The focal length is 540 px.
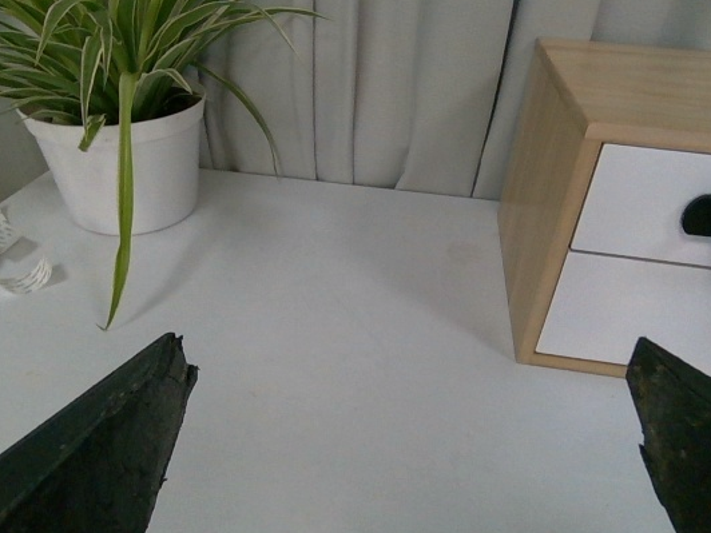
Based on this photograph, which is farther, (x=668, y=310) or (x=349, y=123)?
(x=349, y=123)

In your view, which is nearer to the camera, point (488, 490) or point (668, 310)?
point (488, 490)

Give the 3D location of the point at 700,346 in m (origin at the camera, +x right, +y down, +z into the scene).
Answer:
(0.264, 0.061, 0.407)

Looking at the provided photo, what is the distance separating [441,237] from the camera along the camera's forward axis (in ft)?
2.04

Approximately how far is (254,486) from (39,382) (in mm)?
199

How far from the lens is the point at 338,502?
34.3 cm

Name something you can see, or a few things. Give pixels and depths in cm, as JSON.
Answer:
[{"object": "drawer", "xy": [647, 201], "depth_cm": 35.1}]

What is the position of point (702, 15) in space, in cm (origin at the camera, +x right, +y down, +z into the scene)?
(35.5, -25.7, 53.6)

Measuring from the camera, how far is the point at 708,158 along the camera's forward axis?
0.33 metres

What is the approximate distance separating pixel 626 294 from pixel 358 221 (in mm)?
326

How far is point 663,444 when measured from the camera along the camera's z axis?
0.09m

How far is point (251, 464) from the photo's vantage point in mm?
363

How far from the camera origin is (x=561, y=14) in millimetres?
540

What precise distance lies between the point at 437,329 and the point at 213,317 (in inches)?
8.05

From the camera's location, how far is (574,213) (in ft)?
1.19

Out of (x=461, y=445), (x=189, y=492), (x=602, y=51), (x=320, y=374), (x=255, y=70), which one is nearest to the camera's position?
(x=189, y=492)

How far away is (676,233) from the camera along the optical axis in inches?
14.17

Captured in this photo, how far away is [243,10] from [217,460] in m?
0.44
